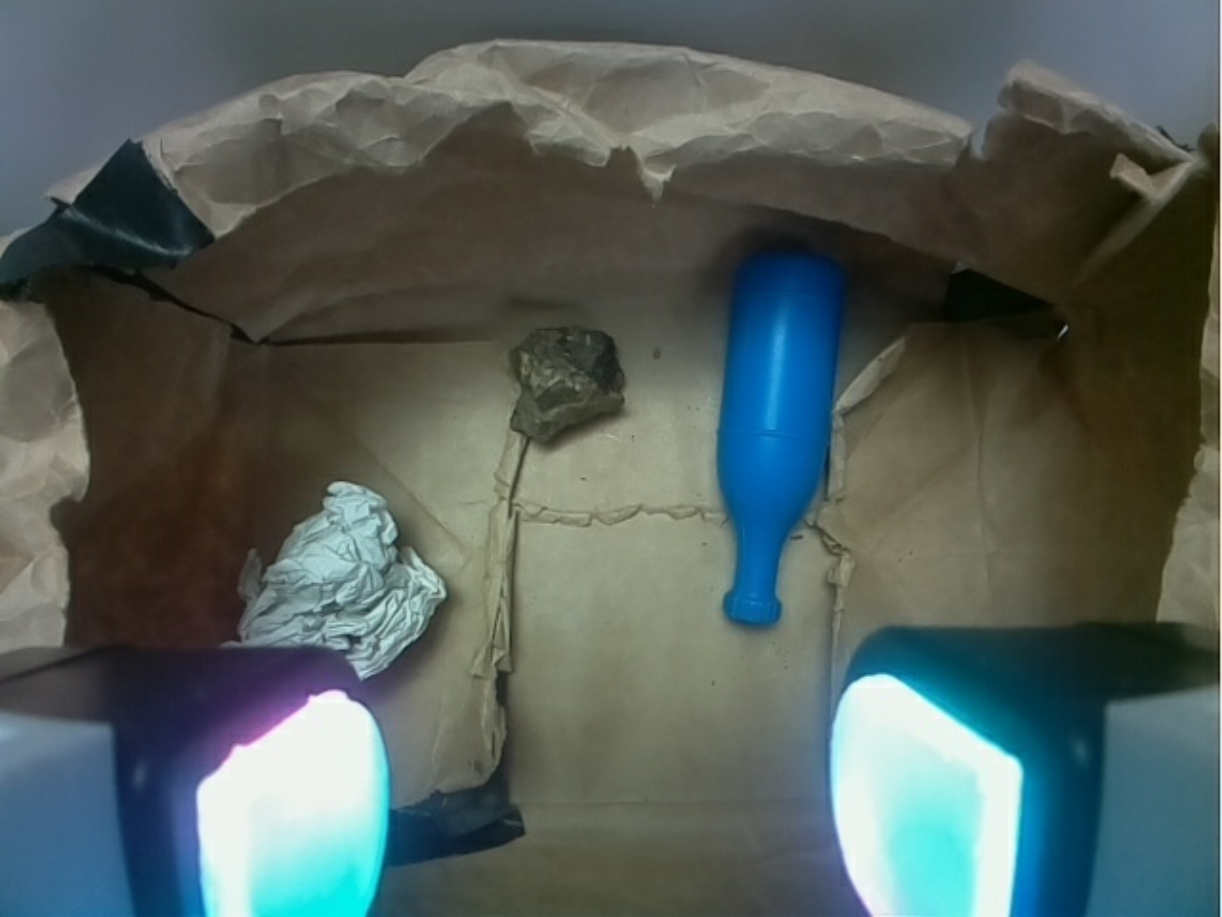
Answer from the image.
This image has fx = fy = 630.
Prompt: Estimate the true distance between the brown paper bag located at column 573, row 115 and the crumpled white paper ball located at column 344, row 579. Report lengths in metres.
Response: about 0.129 meters

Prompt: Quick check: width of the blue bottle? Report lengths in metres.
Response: about 0.032 meters

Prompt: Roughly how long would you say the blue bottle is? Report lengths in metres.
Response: about 0.112 meters

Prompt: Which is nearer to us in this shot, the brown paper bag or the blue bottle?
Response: the brown paper bag

